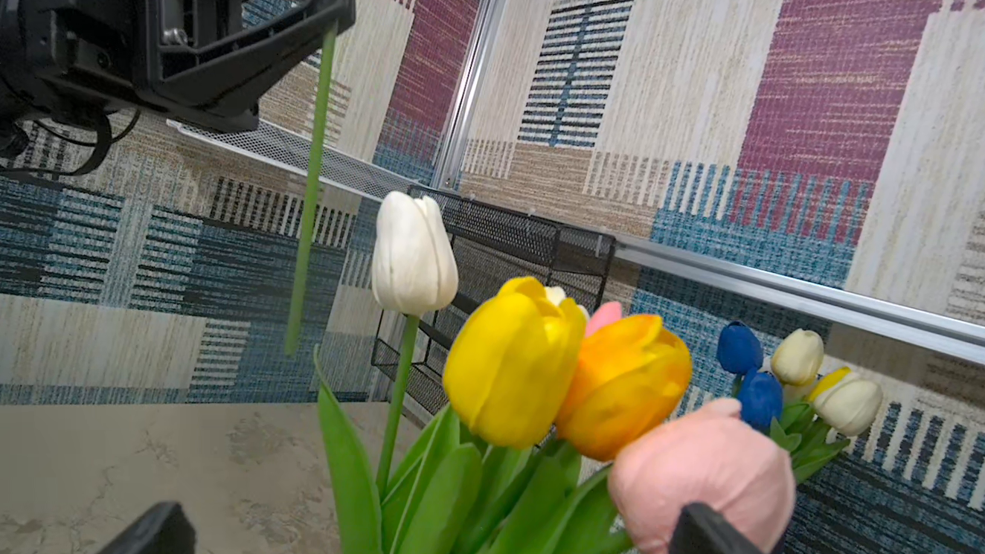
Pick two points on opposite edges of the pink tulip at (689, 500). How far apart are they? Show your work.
Actual size ≈ 4.2 cm
Edge pixels: (627, 530), (788, 455)
Size in pixels = √((788 - 627)² + (530 - 455)²) = 178 px
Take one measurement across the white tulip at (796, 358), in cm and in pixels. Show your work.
Actual size ≈ 4.6 cm
Edge pixels: (787, 384), (808, 330)
Size in pixels = √((808 - 787)² + (384 - 330)²) = 58 px
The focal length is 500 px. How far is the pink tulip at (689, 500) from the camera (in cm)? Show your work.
Depth = focal length × actual size / size in pixels = 500 × 4.2 / 178 = 11.8 cm
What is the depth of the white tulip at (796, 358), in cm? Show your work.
Depth = focal length × actual size / size in pixels = 500 × 4.6 / 58 = 39.7 cm
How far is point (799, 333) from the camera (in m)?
0.43
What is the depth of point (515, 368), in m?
0.14
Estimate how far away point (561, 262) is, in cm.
72.0
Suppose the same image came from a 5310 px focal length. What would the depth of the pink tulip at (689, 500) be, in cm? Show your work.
Depth = focal length × actual size / size in pixels = 5310 × 4.2 / 178 = 125.3 cm
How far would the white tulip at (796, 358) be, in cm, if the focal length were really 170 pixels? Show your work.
Depth = focal length × actual size / size in pixels = 170 × 4.6 / 58 = 13.5 cm
